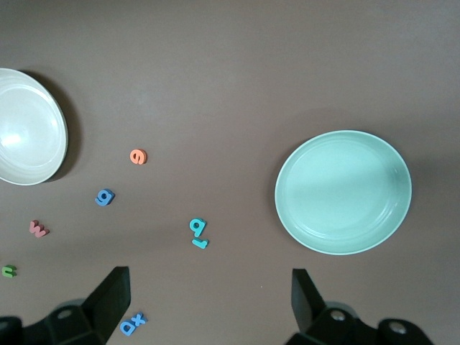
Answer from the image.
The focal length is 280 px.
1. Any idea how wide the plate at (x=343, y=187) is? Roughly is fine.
20 centimeters.
